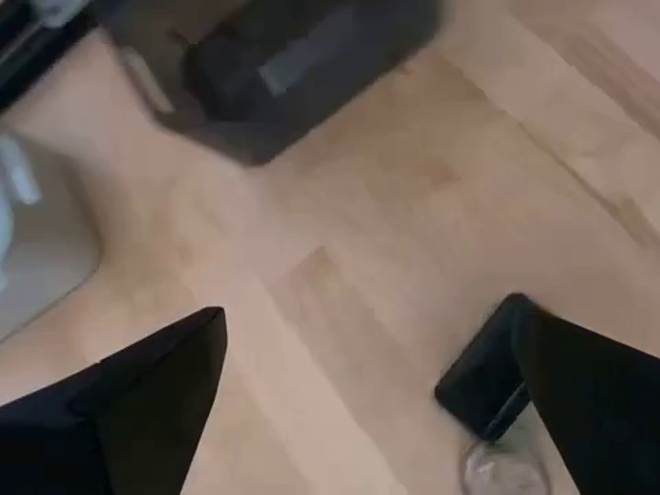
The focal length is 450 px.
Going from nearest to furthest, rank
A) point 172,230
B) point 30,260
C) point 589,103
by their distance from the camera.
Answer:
point 589,103 < point 30,260 < point 172,230

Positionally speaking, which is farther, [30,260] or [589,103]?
[30,260]

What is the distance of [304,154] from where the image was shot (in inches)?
11.94

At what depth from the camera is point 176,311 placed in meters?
0.31

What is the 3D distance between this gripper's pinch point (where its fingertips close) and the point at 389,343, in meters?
0.16

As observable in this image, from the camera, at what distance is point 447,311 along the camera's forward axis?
260mm

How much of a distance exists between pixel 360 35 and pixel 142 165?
0.19 metres

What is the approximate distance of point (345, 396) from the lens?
0.27m

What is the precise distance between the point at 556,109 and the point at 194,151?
0.24 metres

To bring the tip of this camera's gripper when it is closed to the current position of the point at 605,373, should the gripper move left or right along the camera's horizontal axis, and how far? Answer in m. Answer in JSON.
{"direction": "right", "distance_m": 0.037}

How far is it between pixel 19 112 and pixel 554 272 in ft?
1.44

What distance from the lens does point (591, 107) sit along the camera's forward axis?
0.842 feet

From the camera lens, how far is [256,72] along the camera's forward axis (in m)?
0.32

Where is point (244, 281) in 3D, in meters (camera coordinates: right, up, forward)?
(-0.058, -0.023, 0.299)

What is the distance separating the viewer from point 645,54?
9.99 inches

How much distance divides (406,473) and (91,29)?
0.42m

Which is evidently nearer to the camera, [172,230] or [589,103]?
[589,103]

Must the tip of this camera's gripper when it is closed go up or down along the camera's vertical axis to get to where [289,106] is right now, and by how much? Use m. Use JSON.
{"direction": "up", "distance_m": 0.103}

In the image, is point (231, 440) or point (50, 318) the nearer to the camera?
point (231, 440)

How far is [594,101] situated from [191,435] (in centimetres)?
27.7

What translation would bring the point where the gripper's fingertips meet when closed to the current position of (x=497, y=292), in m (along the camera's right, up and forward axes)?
(0.085, -0.005, 0.145)

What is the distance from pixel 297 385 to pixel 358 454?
54mm

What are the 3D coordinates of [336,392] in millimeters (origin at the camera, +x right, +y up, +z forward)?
(4, -88, 270)

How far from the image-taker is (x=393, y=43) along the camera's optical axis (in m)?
0.27

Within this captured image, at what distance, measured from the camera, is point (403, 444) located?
253 mm

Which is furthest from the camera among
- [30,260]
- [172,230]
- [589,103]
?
[172,230]

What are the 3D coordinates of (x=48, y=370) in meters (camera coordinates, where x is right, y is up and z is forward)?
(-0.211, -0.092, 0.332)
